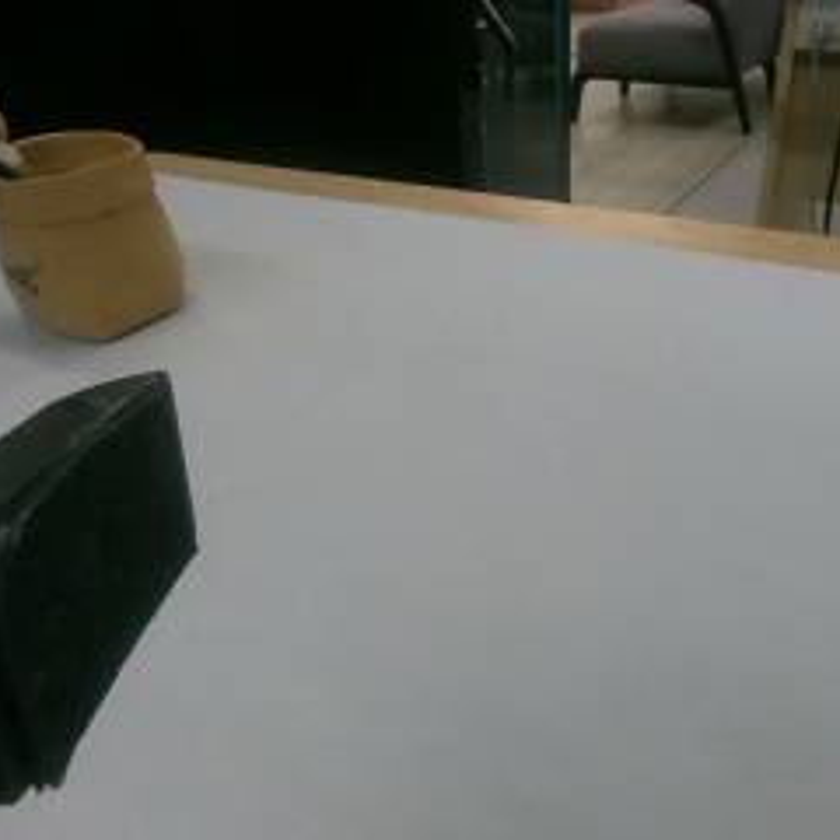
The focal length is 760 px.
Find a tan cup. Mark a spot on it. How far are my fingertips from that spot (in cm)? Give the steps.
Where the fingertips would meet: at (559, 464), depth ≈ 11.2 cm
Tan cup: at (75, 218), depth ≈ 32.0 cm
Ahead = object depth - fingertip depth = 32.0 - 11.2 = 20.8 cm
Right of the fingertips ≈ -18.8 cm
Down from the fingertips ≈ -9.1 cm
Total distance = √(ahead² + right² + down²) = √(20.8² + (-18.8)² + (-9.1)²) = 29.5 cm
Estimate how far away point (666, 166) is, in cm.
290.7
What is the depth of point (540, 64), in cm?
190.0
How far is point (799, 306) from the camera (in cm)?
34.3
